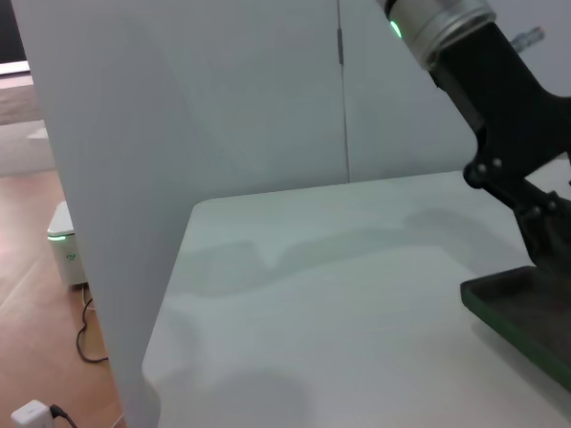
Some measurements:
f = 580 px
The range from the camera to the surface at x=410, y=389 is 16 in.
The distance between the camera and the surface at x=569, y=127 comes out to 15 in.
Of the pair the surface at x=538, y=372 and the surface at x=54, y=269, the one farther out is the surface at x=54, y=269.
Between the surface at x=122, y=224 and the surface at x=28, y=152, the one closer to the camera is the surface at x=122, y=224.
